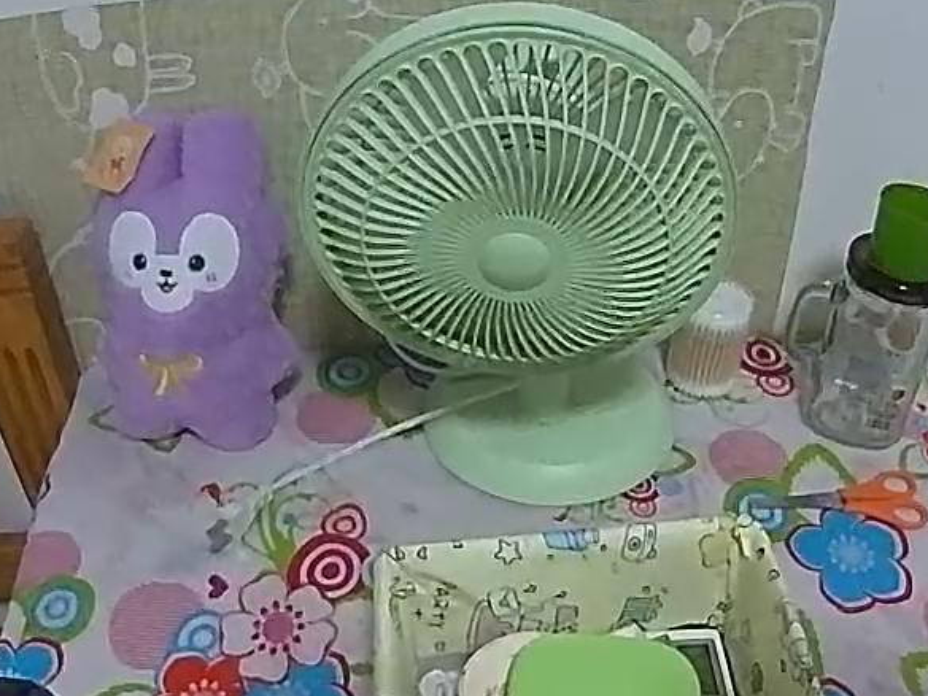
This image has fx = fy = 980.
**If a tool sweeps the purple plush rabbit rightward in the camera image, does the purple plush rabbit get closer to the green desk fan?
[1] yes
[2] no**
1

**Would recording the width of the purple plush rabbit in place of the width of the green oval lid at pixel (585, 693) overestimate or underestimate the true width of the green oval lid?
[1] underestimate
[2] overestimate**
2

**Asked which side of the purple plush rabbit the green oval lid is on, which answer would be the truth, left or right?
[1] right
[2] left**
1

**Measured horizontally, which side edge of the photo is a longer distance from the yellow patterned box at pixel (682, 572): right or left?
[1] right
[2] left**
2

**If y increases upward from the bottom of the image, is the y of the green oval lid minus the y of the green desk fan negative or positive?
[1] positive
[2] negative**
2

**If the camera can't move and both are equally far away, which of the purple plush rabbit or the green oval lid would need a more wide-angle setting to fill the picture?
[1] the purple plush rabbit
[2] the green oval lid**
1

